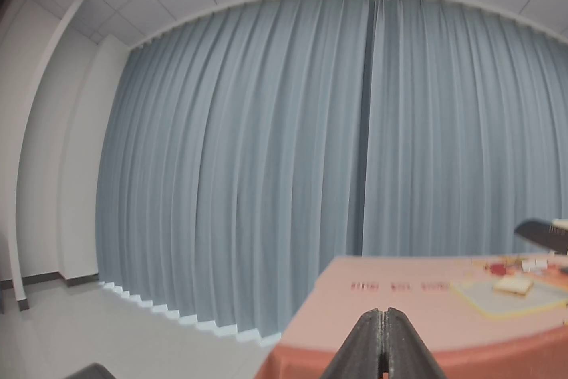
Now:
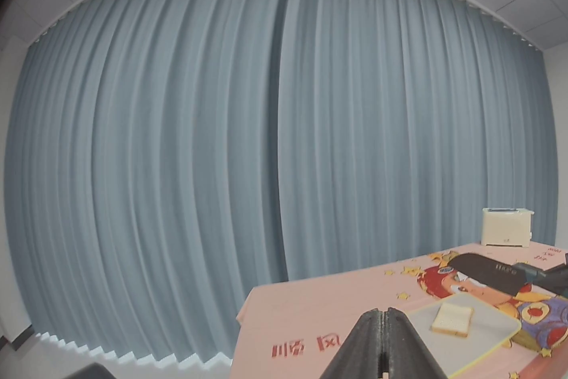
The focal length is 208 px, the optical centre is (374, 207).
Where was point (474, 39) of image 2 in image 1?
[542, 62]
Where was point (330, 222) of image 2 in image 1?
[405, 225]
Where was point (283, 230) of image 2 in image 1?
[363, 225]
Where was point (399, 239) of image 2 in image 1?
[470, 246]
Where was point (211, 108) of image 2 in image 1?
[313, 120]
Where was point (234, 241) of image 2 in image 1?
[319, 230]
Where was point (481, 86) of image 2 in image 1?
[551, 107]
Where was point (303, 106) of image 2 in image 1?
[389, 123]
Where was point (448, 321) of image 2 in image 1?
[508, 284]
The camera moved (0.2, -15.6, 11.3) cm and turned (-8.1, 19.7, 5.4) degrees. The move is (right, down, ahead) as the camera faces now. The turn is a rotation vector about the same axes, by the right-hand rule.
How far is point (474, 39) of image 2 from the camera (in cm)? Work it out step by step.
Same point in image 1: (542, 62)
Lens distortion: too large to triangulate
Estimated depth ≈ 144.6 cm
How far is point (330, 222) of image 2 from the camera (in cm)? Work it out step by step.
Same point in image 1: (405, 225)
Lens distortion: small
With the camera's turn undone = (405, 225) rotated by (8.1, -19.7, -5.4) degrees = (333, 196)
Disparity in y = 196 − 222 = -26 px
Pixels from centre = 196 − 207 = -11 px
Depth = (focal length × move down − pixels from centre × move ahead) / disparity = (208 × (-15.6) − (-11) × 11.3) / (-26) = (-3244.8 − (-124.3)) / (-26) = -3120.5 / (-26) = 120.0 cm
